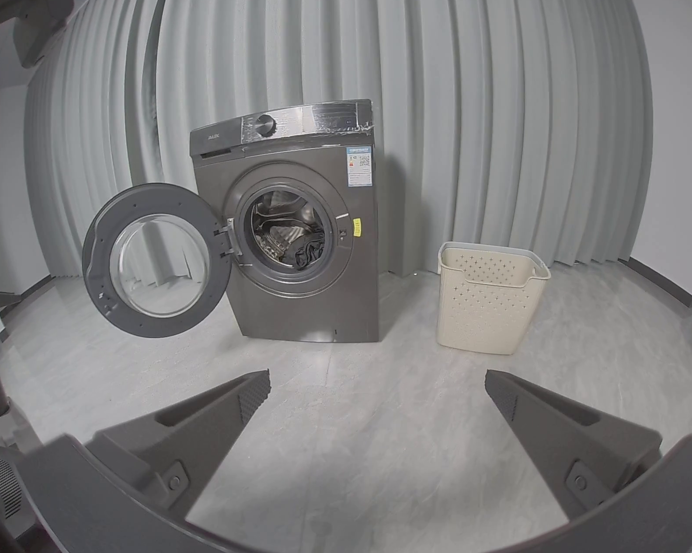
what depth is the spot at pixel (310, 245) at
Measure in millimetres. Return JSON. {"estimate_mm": 836}
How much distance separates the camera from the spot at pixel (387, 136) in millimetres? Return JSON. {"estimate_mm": 1019}
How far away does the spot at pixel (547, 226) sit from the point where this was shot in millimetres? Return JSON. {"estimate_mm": 1086}
